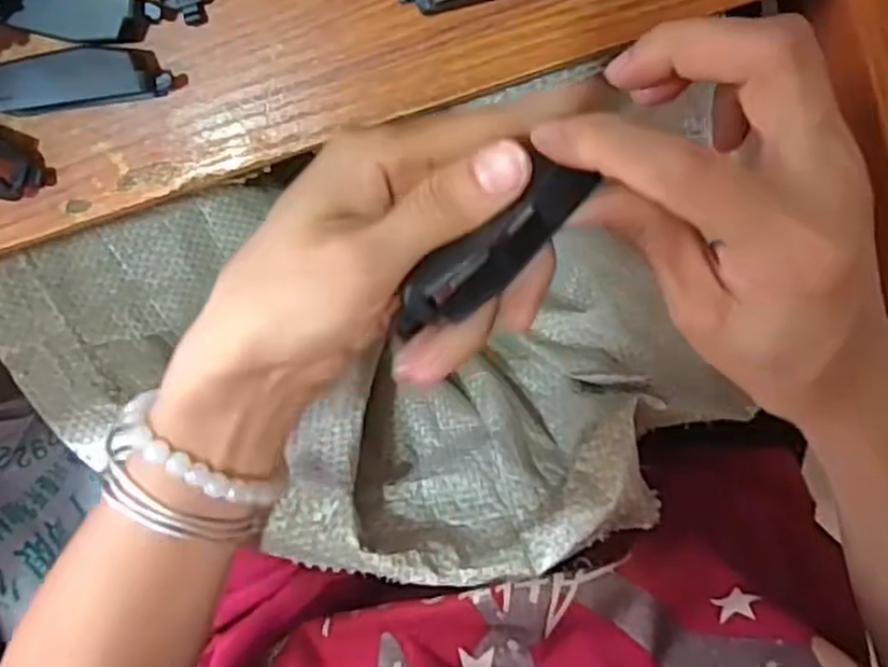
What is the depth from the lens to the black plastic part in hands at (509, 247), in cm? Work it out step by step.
Opposite edges: (397, 339), (580, 169)
True size across the line of sight ≈ 7.1 cm
Apparent size = √((580 - 397)² + (339 - 169)²) = 250 px
Focal length ≈ 750 px
Distance from the camera = focal length × true size / apparent size = 750 × 7.1 / 250 = 21.3 cm
